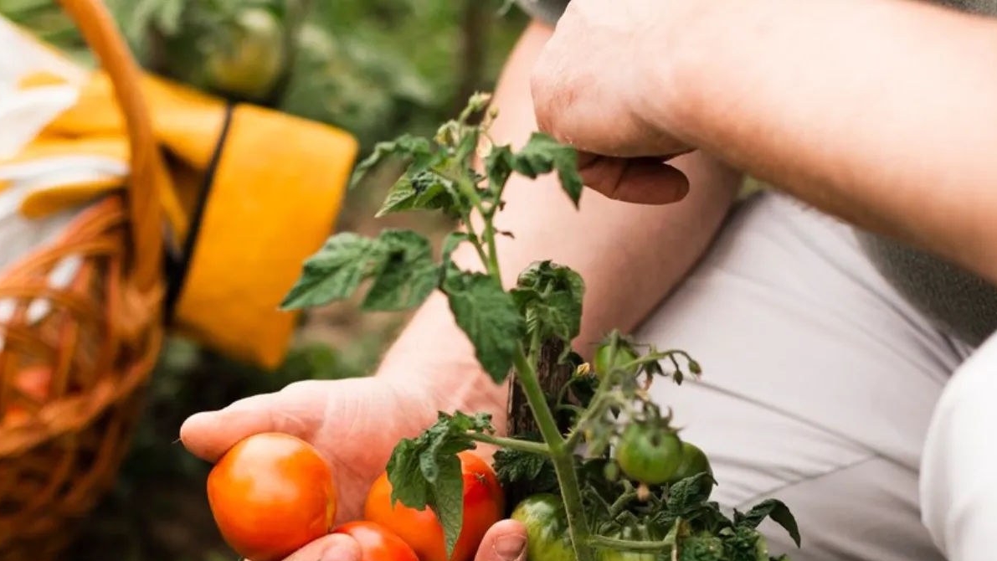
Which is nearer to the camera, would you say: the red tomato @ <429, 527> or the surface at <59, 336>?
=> the red tomato @ <429, 527>
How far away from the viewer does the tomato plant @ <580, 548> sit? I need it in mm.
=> 918mm
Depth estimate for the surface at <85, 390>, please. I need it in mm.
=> 1453mm
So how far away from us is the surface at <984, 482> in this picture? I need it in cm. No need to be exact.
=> 88cm
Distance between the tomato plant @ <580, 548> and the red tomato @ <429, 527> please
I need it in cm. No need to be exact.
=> 10cm
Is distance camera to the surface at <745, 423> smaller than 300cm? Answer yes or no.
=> yes
